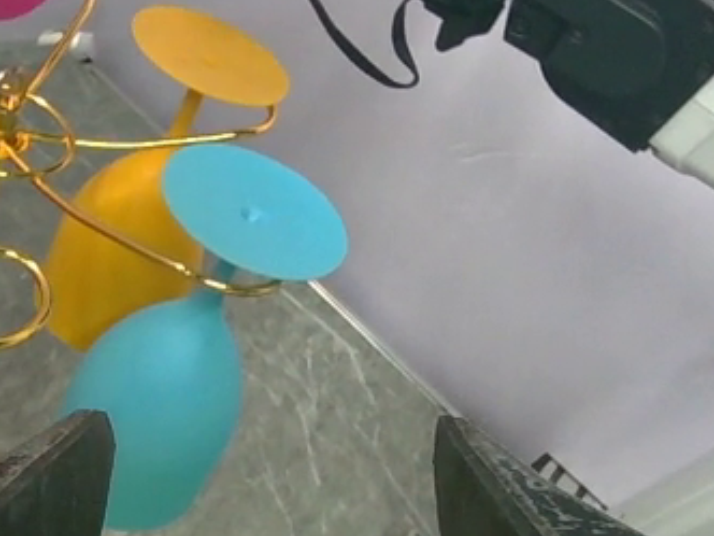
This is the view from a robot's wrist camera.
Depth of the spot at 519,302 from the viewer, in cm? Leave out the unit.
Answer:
83.2
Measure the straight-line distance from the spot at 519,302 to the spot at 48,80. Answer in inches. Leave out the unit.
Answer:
21.5
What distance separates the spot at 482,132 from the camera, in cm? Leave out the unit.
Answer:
79.8
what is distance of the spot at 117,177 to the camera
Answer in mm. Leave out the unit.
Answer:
411
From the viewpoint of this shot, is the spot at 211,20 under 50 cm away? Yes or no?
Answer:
yes
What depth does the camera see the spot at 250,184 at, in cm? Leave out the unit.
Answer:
33.2
